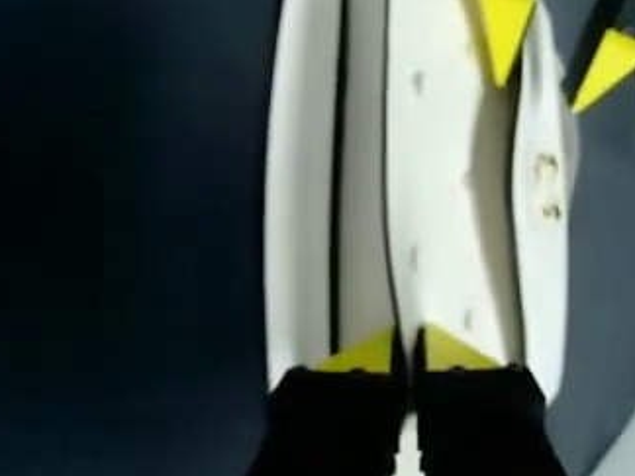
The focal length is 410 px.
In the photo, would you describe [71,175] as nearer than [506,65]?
Yes

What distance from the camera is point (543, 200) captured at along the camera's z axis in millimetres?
152

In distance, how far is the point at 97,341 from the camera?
11.0cm

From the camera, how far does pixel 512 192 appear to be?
0.138 m

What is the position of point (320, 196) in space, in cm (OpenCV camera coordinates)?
(0.1, -1.4, 14.4)

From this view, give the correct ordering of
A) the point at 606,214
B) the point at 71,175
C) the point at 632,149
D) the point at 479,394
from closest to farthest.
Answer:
the point at 479,394
the point at 71,175
the point at 606,214
the point at 632,149

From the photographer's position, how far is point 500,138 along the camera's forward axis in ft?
0.459

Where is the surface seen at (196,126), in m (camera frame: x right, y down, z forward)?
(-0.040, -0.034, 0.126)

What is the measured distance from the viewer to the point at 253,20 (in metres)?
0.135

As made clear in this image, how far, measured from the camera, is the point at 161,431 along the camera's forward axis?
0.393 ft

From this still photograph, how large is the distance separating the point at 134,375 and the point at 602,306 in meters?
0.391

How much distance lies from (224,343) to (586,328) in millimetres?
317

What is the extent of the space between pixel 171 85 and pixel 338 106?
6.1 centimetres

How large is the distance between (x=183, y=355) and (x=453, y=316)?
86 millimetres

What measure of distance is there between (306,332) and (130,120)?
0.291 ft

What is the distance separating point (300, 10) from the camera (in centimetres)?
13.9

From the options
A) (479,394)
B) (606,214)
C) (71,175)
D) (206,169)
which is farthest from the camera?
(606,214)

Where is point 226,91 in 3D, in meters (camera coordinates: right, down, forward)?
(-0.032, -0.048, 0.132)

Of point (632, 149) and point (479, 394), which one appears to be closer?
point (479, 394)

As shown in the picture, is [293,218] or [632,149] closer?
[293,218]

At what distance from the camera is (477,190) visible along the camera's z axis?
13.1 cm

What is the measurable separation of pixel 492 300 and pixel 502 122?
0.067 m

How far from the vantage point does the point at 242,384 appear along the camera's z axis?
0.136 metres
